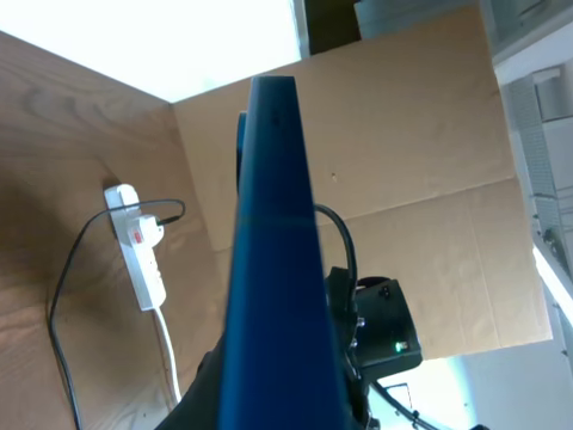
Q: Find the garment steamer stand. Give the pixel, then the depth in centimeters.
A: I can't see the garment steamer stand here.
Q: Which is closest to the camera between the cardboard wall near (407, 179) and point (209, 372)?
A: point (209, 372)
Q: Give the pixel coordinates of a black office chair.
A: I can't tell, because I don't see any black office chair.
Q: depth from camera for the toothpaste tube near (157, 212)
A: The camera can't see the toothpaste tube from here.
